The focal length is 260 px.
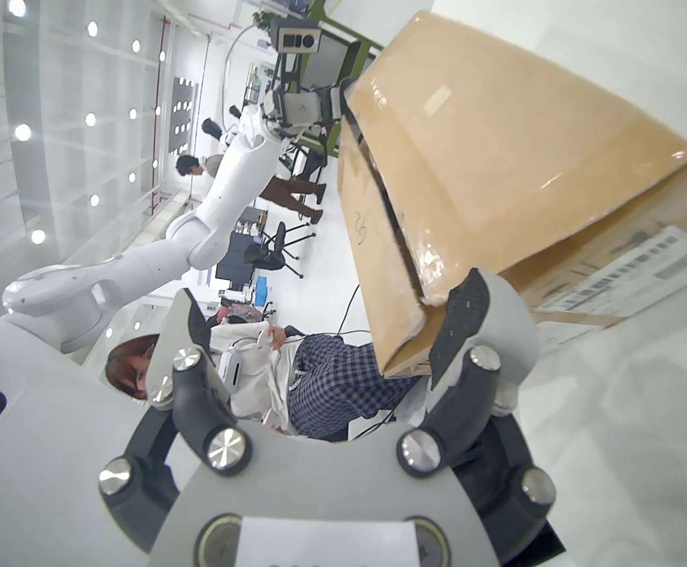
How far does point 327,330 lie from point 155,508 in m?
2.365

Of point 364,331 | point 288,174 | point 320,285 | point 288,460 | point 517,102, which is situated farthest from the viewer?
point 288,174

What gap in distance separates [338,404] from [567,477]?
57.6 centimetres

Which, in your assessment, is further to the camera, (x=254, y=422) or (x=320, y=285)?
(x=320, y=285)

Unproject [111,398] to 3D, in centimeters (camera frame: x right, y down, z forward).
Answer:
(-27.8, 15.4, 30.5)

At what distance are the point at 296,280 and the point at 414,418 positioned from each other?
9.754 ft

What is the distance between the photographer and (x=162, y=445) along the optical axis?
2.84 inches

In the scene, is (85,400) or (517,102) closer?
(517,102)

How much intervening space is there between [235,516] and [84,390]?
1.217ft

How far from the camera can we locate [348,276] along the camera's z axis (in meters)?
2.174

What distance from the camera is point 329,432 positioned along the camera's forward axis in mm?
854

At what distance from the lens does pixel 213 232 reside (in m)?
0.550

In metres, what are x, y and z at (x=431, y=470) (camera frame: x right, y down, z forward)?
(0.020, 0.041, 0.052)

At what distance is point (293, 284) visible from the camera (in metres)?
3.652

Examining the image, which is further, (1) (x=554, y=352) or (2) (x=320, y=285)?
(2) (x=320, y=285)

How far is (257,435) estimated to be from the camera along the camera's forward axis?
6.2cm

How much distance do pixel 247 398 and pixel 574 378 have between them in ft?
3.310

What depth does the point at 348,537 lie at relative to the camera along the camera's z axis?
44 millimetres

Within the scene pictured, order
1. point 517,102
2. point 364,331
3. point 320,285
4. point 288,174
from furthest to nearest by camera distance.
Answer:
point 288,174 > point 320,285 > point 364,331 > point 517,102

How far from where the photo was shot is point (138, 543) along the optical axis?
4.9cm

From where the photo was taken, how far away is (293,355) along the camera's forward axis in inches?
40.15

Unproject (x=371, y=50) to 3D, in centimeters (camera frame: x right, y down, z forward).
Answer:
(21.7, -132.4, 144.9)

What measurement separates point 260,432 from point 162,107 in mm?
6830
